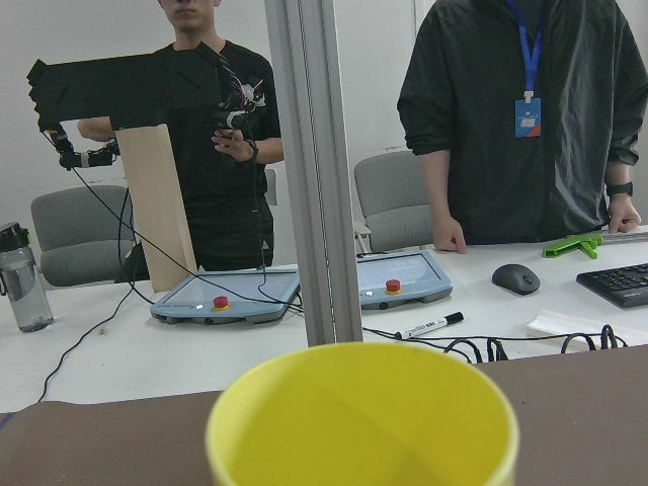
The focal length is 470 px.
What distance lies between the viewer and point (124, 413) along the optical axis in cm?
54.5

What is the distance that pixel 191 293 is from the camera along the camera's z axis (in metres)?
1.064

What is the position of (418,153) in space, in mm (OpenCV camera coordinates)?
(249, -244, 1245)

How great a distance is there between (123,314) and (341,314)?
2.405ft

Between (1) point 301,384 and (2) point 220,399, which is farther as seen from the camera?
(1) point 301,384

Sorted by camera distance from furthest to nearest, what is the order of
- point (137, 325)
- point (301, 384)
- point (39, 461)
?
1. point (137, 325)
2. point (39, 461)
3. point (301, 384)

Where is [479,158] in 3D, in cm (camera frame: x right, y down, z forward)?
(38.6, -21.8, 117.5)

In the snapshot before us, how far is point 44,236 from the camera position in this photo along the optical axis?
2.114m

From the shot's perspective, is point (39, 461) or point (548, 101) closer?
point (39, 461)

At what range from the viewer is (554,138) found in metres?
1.105

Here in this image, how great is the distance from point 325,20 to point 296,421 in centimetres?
37.3

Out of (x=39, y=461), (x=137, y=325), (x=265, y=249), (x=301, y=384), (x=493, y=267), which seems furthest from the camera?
(x=265, y=249)

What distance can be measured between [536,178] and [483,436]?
1.135 meters

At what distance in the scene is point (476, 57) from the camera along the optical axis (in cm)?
113.2

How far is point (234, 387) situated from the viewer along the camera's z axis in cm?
13.0

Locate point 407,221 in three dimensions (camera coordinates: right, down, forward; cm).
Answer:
(37.0, -10.9, 209.9)

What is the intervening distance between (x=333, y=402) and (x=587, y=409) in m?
0.428

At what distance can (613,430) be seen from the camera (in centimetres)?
43.9

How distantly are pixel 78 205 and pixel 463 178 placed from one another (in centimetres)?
170.5

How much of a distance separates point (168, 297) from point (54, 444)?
0.556m

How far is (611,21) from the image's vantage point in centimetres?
110.7

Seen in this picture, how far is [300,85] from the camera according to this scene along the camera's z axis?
431mm
